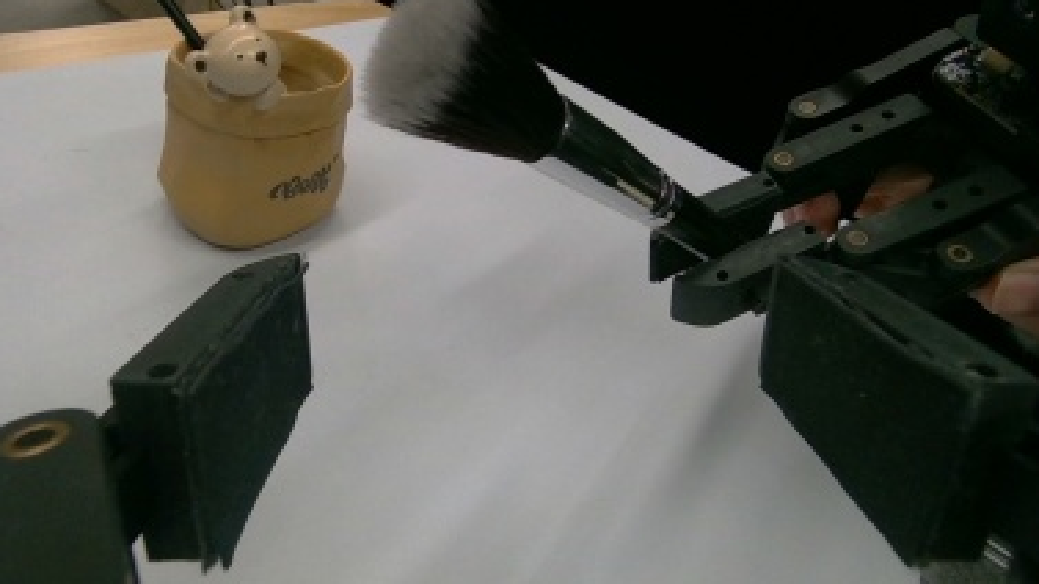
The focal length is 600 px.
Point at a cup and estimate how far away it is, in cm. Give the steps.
Position in the image: (252, 141)
Edge pixels: (167, 122), (343, 135)
Span in the image = sqrt((343 - 167)^2 + (135 - 122)^2) = 176 px
Physical span: about 7.4 cm
Depth = focal length * physical span / span in the image = 600 * 7.4 / 176 = 25.2 cm
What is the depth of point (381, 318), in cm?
26.6
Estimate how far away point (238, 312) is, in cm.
7.8
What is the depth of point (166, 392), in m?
0.063
